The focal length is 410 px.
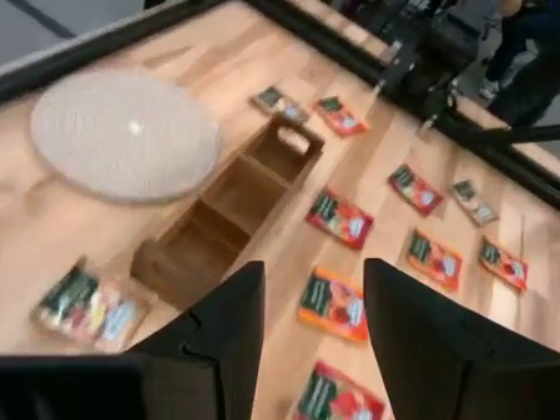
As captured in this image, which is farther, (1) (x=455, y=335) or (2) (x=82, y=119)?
(2) (x=82, y=119)

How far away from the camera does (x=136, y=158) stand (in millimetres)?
422

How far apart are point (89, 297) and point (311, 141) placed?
0.922 feet

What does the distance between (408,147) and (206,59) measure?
1.109 feet

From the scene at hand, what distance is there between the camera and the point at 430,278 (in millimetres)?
491

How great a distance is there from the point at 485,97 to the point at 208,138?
2792mm

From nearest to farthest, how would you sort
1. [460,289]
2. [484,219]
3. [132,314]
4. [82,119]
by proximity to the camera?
[132,314] < [82,119] < [460,289] < [484,219]

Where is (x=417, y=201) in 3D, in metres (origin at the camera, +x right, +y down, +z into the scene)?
(0.192, -0.012, 0.567)

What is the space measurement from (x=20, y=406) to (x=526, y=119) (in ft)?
8.564

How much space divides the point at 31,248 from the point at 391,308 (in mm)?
342

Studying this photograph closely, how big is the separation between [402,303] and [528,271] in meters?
0.595

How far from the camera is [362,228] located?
19.43 inches

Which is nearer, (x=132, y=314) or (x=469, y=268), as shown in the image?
(x=132, y=314)

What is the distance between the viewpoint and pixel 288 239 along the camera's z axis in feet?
1.459

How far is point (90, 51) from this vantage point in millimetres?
482

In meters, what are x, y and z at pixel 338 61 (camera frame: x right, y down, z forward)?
(0.104, -0.264, 0.716)

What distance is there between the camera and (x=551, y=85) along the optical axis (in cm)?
193.3

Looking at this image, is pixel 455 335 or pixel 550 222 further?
pixel 550 222

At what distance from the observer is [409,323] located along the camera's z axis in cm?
7.6

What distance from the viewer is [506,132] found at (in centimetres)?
69.4

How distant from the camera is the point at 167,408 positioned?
0.128ft

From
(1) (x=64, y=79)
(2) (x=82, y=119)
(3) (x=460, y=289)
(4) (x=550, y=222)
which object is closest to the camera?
(2) (x=82, y=119)

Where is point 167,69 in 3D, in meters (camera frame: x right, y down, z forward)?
(-0.149, -0.187, 0.535)
